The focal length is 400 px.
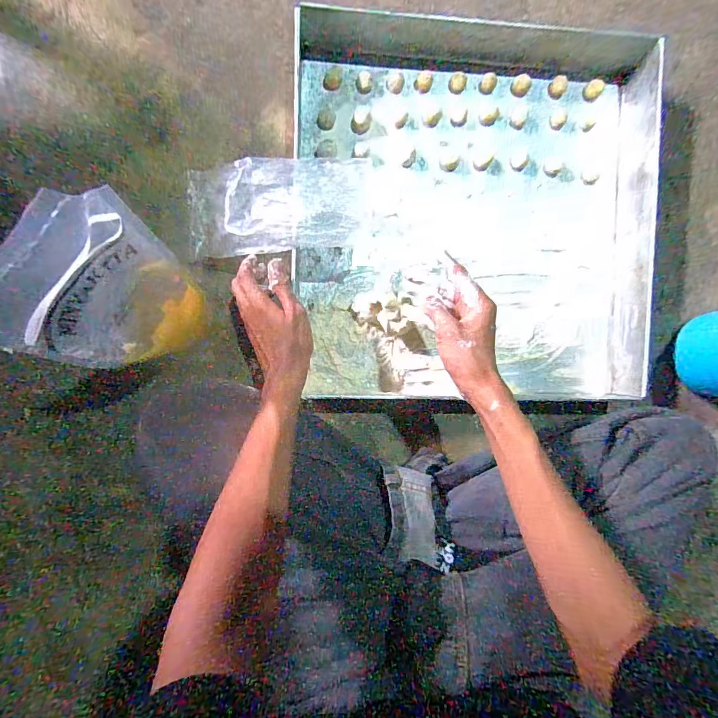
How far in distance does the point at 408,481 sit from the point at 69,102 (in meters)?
0.618

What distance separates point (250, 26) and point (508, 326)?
496 mm

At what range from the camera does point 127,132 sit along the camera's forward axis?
51.7cm

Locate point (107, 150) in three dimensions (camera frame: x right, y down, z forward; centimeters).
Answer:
(-30.7, -25.2, 51.2)

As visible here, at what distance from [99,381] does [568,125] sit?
2.143ft

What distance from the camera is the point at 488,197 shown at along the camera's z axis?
0.557 m

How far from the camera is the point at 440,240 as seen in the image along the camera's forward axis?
555 millimetres

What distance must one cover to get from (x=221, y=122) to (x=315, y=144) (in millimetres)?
120

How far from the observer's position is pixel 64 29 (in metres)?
0.512

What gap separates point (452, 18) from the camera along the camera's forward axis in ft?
1.801

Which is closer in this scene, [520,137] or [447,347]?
[447,347]

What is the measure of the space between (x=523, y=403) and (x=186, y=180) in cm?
51.7

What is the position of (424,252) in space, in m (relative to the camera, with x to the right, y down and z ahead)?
(0.088, -0.140, 0.553)

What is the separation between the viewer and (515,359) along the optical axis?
22.13 inches

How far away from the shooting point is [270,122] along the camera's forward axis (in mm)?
530

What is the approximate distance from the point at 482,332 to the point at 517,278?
0.209 metres

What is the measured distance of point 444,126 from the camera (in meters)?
0.550

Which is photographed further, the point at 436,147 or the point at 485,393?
the point at 436,147

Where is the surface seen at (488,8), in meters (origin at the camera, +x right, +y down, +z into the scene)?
(0.167, -0.449, 0.557)

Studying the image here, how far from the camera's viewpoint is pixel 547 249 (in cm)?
56.2

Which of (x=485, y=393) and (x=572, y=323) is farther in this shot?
(x=572, y=323)
